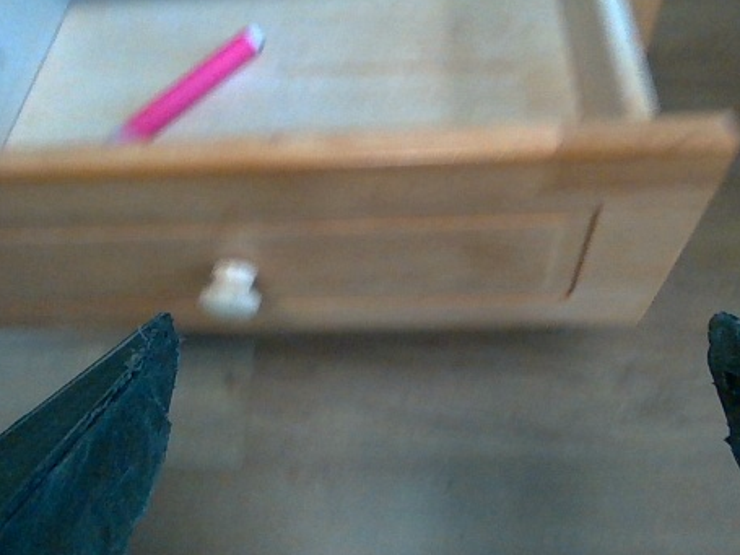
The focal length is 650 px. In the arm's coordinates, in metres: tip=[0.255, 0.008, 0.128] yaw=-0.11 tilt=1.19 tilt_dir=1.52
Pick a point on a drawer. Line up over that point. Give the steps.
Drawer: pixel (278, 227)
Going straight down, the gripper lands: below the image
Offset right in the image ~ -0.060 m
Offset up in the image ~ 0.094 m
Image right, in the arm's axes = (cos(yaw), sin(yaw)) = (cos(-0.11), sin(-0.11)) = (0.994, -0.110)
Image up, in the arm's axes = (-sin(yaw), cos(yaw)) = (0.110, 0.994)
Move = offset right * image right + offset up * image up = -0.060 * (0.994, -0.110) + 0.094 * (0.110, 0.994) = (-0.049, 0.100) m
New position = tip + move = (0.255, 0.008) + (-0.049, 0.100) = (0.206, 0.108) m
Length of the move = sqrt((-0.049)**2 + 0.100**2) = 0.111 m
Lined up already (within 0.02 m)? 0.111 >= 0.02, so no
